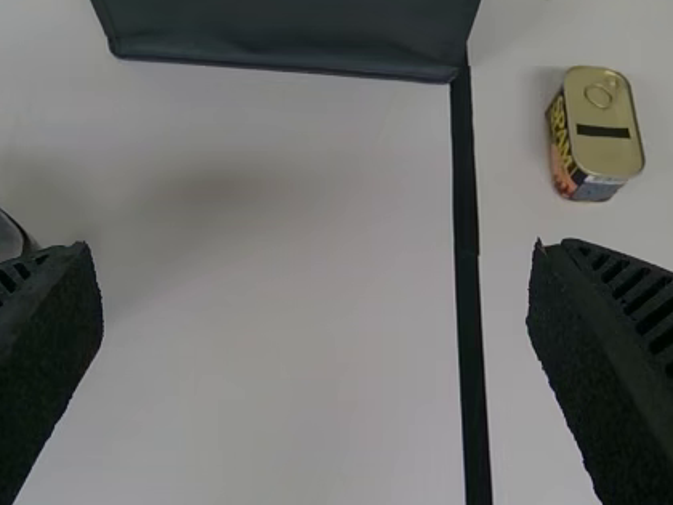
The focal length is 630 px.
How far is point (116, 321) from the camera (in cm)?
43.2
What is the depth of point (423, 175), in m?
0.499
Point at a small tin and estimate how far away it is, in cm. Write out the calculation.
Position in the image: (592, 116)
Opposite edges: (589, 67), (601, 201)
Apparent size = √((601 - 589)² + (201 - 67)²) = 135 px
True size ≈ 10.7 cm
Distance from the camera = focal length · true size / apparent size = 630 · 10.7 / 135 = 49.9 cm
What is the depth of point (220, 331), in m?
0.434
